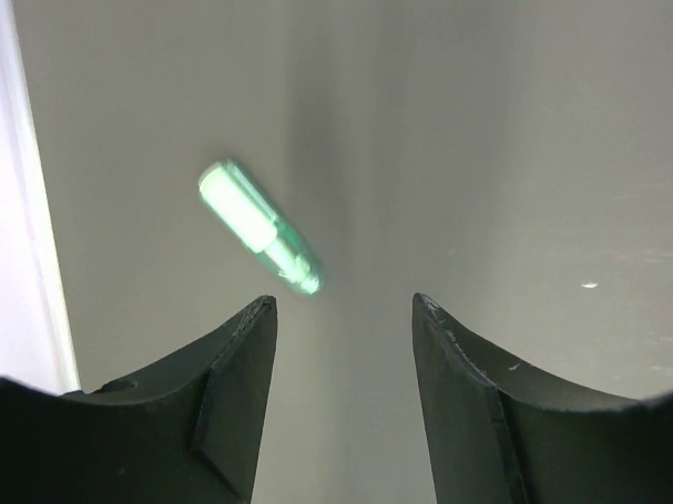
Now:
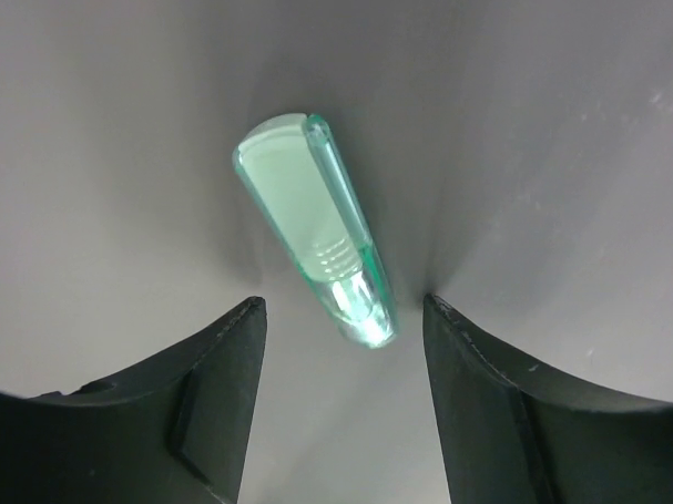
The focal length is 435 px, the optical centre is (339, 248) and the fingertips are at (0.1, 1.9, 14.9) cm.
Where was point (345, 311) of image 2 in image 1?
[282, 269]
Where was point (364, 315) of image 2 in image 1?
[291, 267]
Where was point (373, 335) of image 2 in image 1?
[306, 283]
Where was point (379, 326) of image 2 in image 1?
[309, 276]
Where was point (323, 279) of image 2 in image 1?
[261, 248]
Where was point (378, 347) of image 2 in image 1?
[316, 293]
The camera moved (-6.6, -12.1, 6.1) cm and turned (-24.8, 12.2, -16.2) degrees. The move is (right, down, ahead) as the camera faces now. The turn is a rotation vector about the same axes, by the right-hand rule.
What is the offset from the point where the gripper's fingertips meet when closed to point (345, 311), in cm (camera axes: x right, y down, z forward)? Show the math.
Same point in image 1: (282, 269)
Lens distortion: small
Without the rotation = (282, 269) rotated by (24.8, -12.2, 16.2) degrees = (199, 35)
Shift in y = 35 - 311 = -276 px
Pixels from centre = 35 - 248 = -213 px
Depth = (focal length * move down - pixels from centre * move ahead) / shift = (435 * (-12.1) - (-213) * 6.1) / (-276) = (-5263.5 - (-1299.3)) / (-276) = -3964.2 / (-276) = 14.4 cm
Right of the camera = (x - centre x) * depth / focal length = (345 - 339) * 14.4 / 435 = 0.2 cm
Down from the camera = (y - centre y) * depth / focal length = (311 - 248) * 14.4 / 435 = 2.1 cm
From the fingertips = (right, down, depth) - fingertips = (0.2, 2.1, 14.4) - (0.1, 1.9, 14.9) = (0.1, 0.2, -0.5) cm
Would the fingertips close on that exact spot? yes
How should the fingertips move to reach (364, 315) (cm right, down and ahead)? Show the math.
Same point in image 1: (291, 267)
Lens distortion: small
Without the rotation = (291, 267) rotated by (24.8, -12.2, 16.2) degrees = (210, 36)
Shift in y = 36 - 315 = -279 px
Pixels from centre = 36 - 248 = -212 px
Depth = (focal length * move down - pixels from centre * move ahead) / shift = (435 * (-12.1) - (-212) * 6.1) / (-279) = (-5263.5 - (-1293.2)) / (-279) = -3970.3 / (-279) = 14.2 cm
Right of the camera = (x - centre x) * depth / focal length = (364 - 339) * 14.2 / 435 = 0.8 cm
Down from the camera = (y - centre y) * depth / focal length = (315 - 248) * 14.2 / 435 = 2.2 cm
From the fingertips = (right, down, depth) - fingertips = (0.8, 2.2, 14.2) - (0.1, 1.9, 14.9) = (0.7, 0.3, -0.7) cm
Would the fingertips close on that exact spot? yes
